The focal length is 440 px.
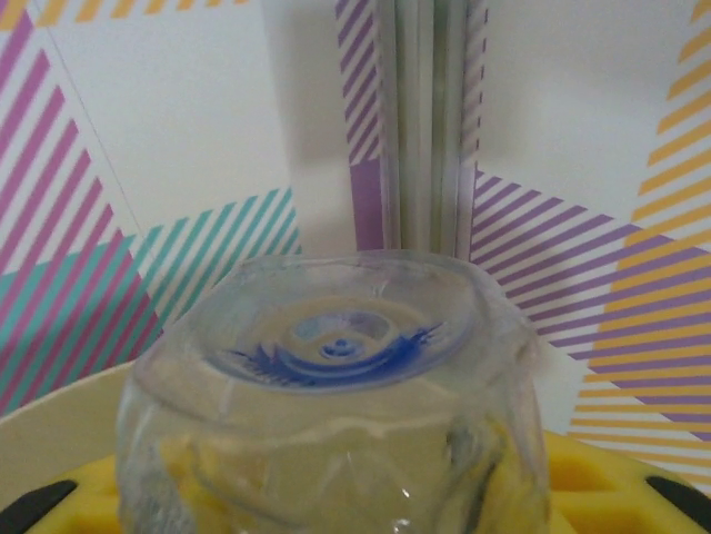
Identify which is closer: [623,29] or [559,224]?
[623,29]

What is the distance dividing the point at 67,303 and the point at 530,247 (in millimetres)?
237

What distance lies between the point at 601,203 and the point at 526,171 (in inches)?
1.67

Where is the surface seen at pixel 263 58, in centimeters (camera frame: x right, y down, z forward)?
(-4.1, -9.8, 20.3)

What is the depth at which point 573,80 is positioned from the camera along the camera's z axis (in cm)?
18.9

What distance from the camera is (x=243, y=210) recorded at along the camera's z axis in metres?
0.231

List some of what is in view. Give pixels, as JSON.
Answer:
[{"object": "clear bottle", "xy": [333, 367]}]

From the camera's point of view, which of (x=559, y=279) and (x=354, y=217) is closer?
(x=559, y=279)

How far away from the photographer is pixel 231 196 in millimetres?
224

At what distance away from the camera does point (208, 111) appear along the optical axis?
0.200 m

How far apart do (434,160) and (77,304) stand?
0.203 metres

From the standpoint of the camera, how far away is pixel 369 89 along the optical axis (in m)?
0.240

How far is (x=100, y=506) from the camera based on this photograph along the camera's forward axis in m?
0.057

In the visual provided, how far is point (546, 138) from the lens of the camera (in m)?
0.210

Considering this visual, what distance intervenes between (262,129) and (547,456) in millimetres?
194

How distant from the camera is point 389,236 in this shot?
29.1cm

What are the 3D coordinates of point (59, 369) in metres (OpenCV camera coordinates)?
(-0.144, 0.050, 0.215)

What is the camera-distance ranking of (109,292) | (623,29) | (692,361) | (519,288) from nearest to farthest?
(623,29)
(692,361)
(109,292)
(519,288)
